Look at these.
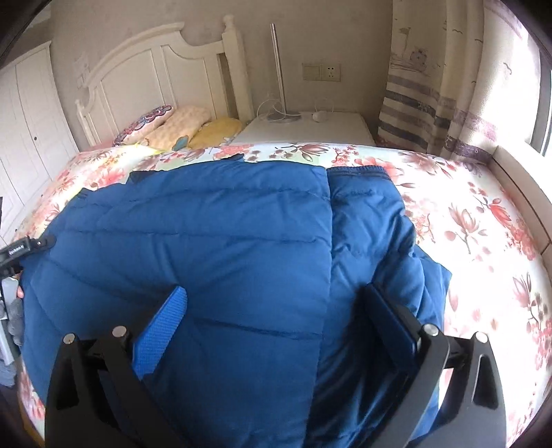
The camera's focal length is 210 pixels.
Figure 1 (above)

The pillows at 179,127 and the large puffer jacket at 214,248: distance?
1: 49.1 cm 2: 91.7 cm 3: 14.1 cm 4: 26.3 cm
2
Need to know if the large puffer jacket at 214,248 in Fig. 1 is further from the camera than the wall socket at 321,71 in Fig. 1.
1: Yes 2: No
2
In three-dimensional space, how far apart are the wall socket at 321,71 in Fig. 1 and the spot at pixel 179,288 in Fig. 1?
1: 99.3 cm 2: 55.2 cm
1
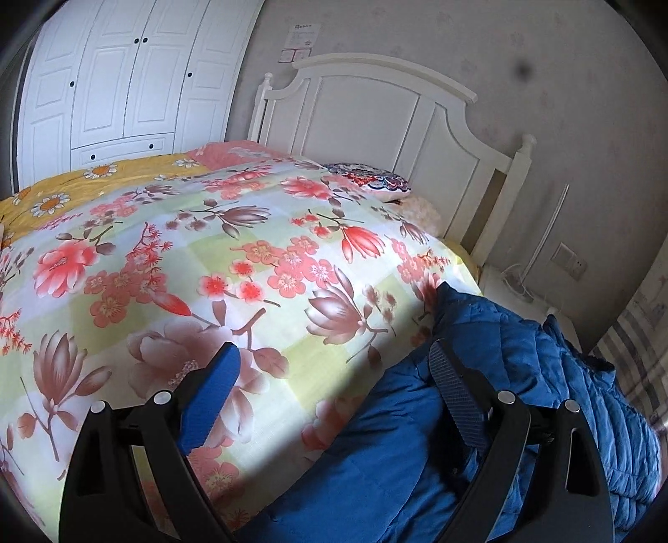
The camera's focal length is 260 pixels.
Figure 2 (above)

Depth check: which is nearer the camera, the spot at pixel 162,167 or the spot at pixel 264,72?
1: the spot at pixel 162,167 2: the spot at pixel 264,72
1
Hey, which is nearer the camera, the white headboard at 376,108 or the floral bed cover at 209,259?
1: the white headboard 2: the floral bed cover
2
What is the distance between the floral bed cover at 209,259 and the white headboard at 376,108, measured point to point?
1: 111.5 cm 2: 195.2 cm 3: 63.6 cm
1
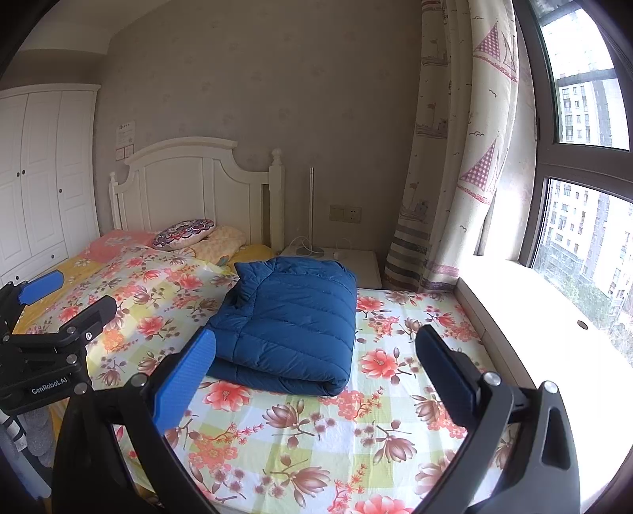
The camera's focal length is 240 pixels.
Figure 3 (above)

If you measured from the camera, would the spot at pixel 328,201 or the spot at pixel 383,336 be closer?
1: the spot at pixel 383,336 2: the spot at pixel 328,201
1
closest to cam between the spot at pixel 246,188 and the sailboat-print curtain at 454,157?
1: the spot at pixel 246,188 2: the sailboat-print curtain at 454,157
2
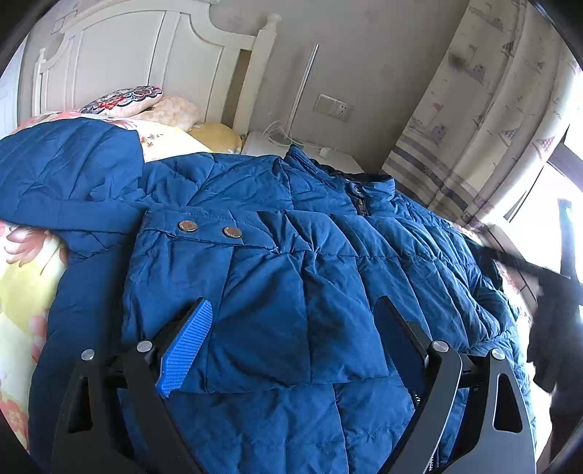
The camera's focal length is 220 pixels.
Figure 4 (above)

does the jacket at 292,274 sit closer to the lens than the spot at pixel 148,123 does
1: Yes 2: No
1
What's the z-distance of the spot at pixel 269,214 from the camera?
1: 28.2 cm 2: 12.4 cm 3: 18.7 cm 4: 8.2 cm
3
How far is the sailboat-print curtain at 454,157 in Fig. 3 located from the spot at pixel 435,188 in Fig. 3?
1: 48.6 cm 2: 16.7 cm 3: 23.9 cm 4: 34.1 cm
4
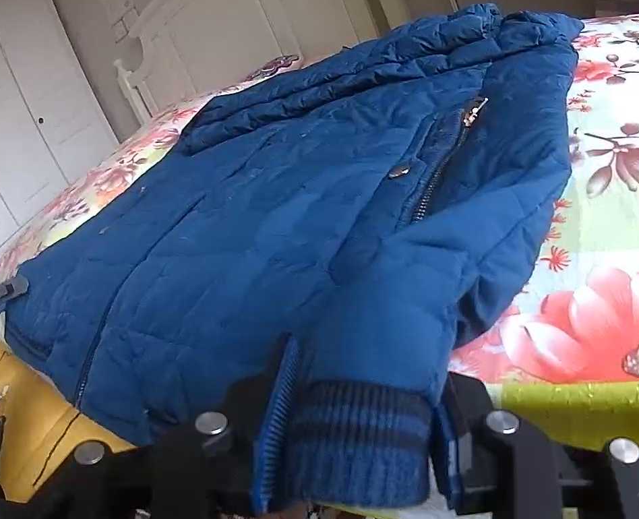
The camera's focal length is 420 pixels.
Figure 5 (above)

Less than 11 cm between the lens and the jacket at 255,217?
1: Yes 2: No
2
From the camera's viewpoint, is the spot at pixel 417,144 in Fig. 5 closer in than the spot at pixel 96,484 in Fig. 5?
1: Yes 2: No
2
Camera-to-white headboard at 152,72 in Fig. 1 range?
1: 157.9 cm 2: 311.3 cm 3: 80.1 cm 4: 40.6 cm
3
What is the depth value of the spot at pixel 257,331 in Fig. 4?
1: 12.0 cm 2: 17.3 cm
1
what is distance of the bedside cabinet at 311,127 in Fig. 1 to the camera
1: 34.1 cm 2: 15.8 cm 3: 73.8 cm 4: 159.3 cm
3
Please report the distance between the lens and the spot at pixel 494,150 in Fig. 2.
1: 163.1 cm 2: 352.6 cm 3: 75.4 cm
3
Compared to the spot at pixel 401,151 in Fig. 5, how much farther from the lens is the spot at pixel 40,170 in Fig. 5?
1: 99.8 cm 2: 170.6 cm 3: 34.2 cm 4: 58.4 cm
2
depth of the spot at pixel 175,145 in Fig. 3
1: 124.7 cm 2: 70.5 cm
1
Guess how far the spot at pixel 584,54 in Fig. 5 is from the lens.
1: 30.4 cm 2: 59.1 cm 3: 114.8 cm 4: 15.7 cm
1
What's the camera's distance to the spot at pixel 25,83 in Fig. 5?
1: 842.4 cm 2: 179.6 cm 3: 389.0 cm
2
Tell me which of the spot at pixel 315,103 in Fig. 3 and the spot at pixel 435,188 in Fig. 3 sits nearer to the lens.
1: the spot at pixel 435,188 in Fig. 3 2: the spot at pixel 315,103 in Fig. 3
1
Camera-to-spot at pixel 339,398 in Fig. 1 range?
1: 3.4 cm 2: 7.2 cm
2
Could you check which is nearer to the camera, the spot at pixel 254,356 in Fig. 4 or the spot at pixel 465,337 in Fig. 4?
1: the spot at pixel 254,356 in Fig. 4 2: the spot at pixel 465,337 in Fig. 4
1
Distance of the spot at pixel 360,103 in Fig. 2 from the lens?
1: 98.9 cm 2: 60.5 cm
1
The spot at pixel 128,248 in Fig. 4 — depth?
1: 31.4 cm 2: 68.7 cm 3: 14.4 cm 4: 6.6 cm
3
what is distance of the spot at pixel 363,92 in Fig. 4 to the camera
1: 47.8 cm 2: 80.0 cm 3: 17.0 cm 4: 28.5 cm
2
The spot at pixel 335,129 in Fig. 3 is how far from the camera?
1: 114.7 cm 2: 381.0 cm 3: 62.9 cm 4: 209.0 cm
1
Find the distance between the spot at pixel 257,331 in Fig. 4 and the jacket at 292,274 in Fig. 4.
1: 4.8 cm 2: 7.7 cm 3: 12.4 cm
1
